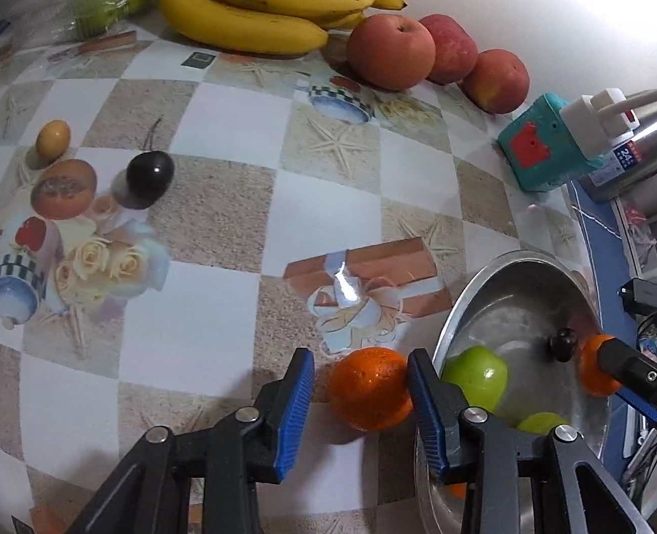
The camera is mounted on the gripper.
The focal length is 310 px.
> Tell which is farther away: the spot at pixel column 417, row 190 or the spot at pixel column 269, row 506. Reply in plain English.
Looking at the spot at pixel column 417, row 190 and the spot at pixel column 269, row 506, the one further back is the spot at pixel column 417, row 190.
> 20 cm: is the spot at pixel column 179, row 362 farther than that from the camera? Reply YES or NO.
NO
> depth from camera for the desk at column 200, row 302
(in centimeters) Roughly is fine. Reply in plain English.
The camera is separated from the desk at column 200, row 302 by 14 cm.
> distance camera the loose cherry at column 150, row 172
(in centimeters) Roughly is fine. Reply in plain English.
The loose cherry at column 150, row 172 appears at a camera distance of 13 cm.
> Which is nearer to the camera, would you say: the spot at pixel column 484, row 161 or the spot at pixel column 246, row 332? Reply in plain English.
Measured from the camera, the closer of the spot at pixel column 484, row 161 and the spot at pixel column 246, row 332 is the spot at pixel column 246, row 332.
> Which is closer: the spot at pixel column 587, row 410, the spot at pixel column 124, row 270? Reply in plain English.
In the depth comparison of the spot at pixel column 587, row 410 and the spot at pixel column 124, row 270, the closer one is the spot at pixel column 124, row 270.
